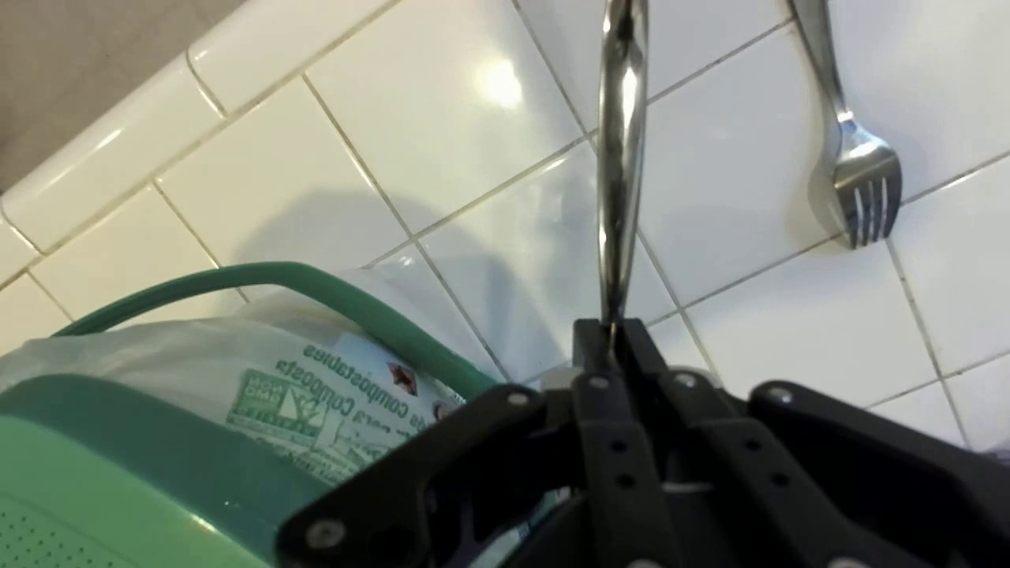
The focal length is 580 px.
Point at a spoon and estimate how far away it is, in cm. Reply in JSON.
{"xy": [622, 158], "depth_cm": 15.2}
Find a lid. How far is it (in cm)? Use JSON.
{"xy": [55, 490], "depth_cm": 13.1}
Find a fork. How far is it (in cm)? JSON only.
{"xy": [864, 169], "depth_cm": 28.7}
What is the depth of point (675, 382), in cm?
12.9
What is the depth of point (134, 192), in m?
0.337
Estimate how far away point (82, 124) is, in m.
1.335
